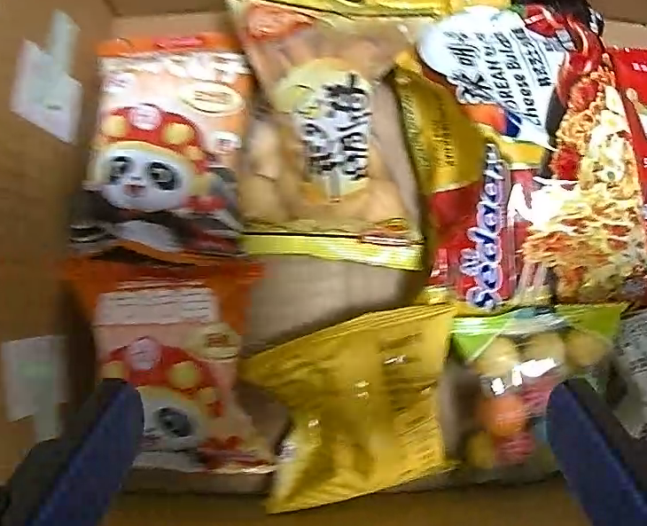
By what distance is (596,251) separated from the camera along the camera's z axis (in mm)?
221

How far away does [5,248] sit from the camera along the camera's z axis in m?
0.18

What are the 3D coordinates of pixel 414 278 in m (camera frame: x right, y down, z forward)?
(0.040, 0.007, 0.237)

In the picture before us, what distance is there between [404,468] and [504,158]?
0.451 ft

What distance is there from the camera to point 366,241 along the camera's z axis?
0.23m

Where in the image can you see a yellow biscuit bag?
(327, 131)

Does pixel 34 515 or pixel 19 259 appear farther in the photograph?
pixel 19 259

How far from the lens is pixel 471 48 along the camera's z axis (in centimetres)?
23.7

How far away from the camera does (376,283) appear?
237mm

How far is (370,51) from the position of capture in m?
0.25

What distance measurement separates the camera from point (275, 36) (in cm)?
24.8

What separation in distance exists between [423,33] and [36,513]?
0.24m

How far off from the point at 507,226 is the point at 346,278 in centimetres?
7.3

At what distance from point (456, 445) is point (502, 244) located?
8.9 cm

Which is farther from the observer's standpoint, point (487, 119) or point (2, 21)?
point (487, 119)

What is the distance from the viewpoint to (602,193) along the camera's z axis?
0.732ft

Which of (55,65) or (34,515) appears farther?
(55,65)

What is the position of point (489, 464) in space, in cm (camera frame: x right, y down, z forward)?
(6.9, 8.5, 21.2)
